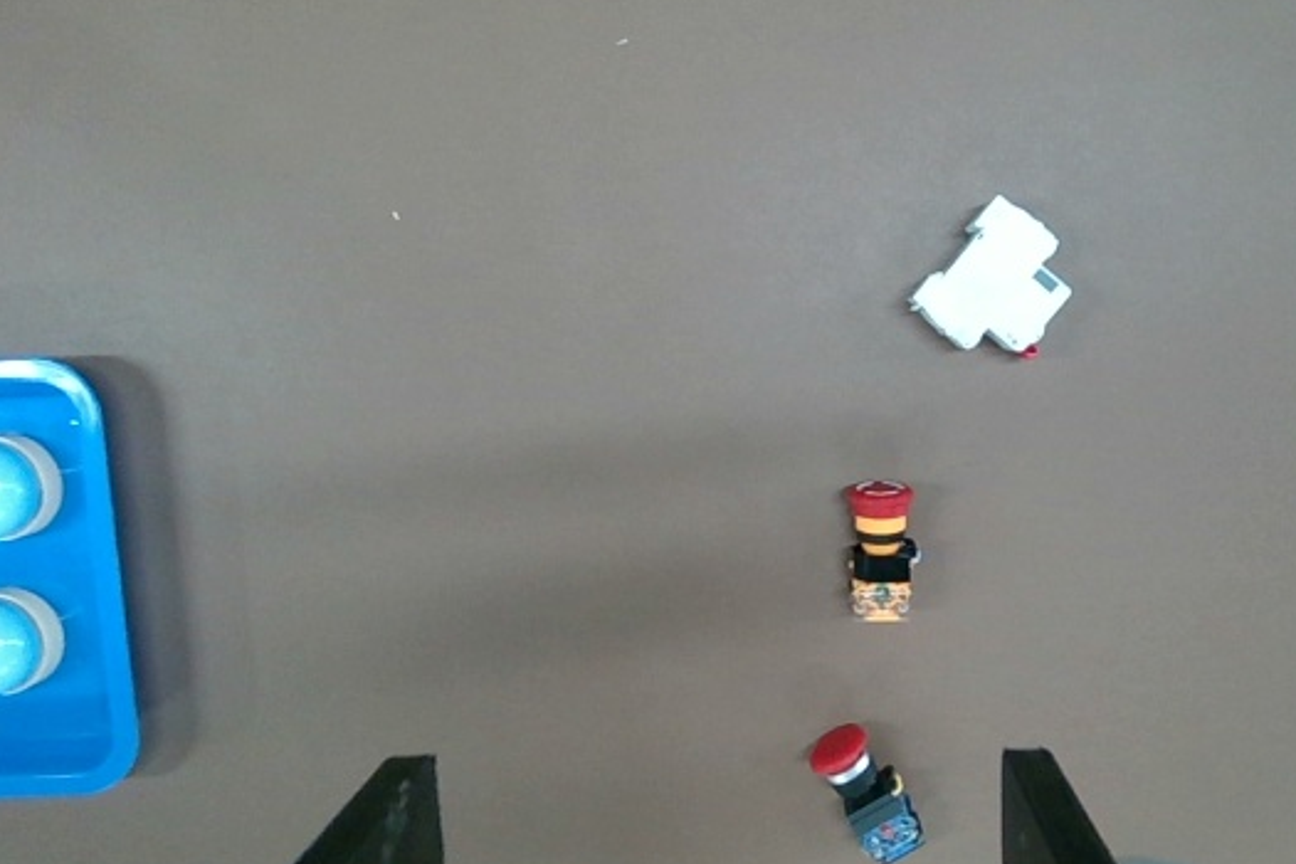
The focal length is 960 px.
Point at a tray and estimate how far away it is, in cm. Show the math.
Pixel: (62, 739)
Endpoints: (64, 366), (64, 793)
Span in the image = 793 − 366 = 427 px
Actual span ≈ 25.9 cm
Distance from the camera = focal length × actual span / span in the image = 960 × 25.9 / 427 = 58.2 cm
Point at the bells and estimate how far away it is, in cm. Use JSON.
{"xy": [11, 487], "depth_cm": 54.9}
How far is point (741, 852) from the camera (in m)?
0.599
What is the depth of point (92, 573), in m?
0.585
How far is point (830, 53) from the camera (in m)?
0.545
